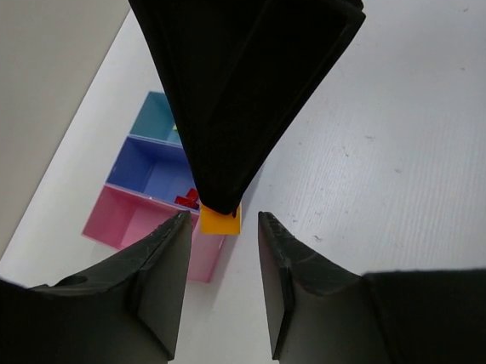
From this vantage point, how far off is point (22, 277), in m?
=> Approx. 0.54 m
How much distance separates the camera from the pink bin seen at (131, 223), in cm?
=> Approx. 49 cm
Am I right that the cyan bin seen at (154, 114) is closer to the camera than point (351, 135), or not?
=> No
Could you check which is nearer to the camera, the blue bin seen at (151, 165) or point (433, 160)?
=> Point (433, 160)
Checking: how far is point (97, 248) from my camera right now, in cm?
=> Approx. 50 cm
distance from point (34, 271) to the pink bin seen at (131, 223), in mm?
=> Approx. 200 mm
